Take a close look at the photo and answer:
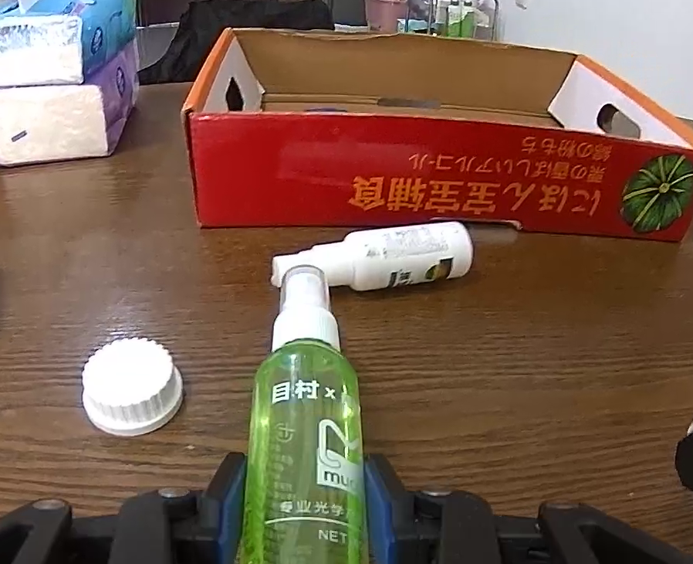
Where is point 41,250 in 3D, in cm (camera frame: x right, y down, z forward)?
(-17.8, -2.1, 30.4)

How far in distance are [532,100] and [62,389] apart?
1.578 ft

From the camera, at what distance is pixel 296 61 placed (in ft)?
1.597

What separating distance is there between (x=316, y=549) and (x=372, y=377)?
0.418ft

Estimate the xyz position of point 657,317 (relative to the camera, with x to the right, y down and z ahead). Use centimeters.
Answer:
(17.4, 1.7, 28.8)

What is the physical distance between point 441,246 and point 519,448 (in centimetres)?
10.8

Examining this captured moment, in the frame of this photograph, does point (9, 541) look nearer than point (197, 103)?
Yes

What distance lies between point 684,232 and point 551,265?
0.126 metres

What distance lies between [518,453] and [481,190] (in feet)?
0.537

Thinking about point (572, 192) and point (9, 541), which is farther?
point (572, 192)

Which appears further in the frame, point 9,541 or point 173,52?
point 173,52

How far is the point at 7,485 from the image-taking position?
0.180m

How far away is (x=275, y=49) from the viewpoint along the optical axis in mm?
478

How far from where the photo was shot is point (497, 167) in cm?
31.5

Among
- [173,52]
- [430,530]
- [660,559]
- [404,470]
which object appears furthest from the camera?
[173,52]

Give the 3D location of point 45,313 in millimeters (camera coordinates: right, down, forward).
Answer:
(-150, 14, 260)

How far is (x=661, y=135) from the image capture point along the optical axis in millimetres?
372

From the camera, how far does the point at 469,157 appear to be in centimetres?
30.9

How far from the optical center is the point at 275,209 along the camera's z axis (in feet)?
1.058

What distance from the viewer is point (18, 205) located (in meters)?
0.346

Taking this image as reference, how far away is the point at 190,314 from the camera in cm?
26.7

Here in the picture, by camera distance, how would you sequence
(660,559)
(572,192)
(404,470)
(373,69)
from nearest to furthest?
1. (660,559)
2. (404,470)
3. (572,192)
4. (373,69)

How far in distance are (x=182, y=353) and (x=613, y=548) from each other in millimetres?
202
